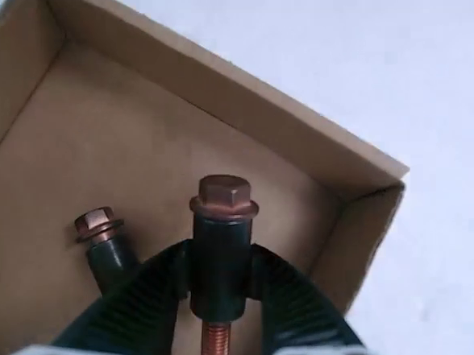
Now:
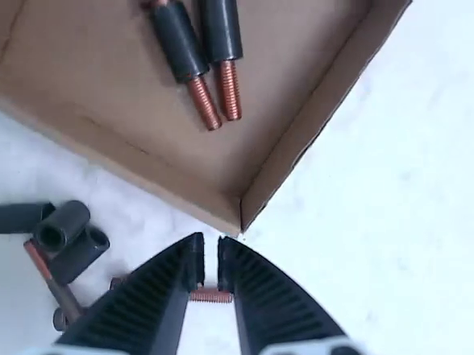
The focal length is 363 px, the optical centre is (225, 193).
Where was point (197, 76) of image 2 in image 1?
hidden
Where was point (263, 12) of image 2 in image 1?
hidden
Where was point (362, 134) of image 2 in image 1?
out of view
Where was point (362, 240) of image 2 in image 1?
out of view
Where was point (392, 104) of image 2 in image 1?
[369, 321]
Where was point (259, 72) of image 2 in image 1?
hidden
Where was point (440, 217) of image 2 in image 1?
out of view
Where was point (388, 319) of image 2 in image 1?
out of view
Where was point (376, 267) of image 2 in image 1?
out of view
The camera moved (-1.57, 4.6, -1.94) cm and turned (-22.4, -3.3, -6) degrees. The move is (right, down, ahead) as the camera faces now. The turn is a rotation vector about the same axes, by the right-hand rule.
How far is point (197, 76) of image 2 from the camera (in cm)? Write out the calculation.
Same point in image 1: hidden, so can't triangulate
Estimated depth ≈ 17.7 cm
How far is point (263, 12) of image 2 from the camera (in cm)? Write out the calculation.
Same point in image 1: hidden, so can't triangulate
Estimated depth ≈ 17.9 cm
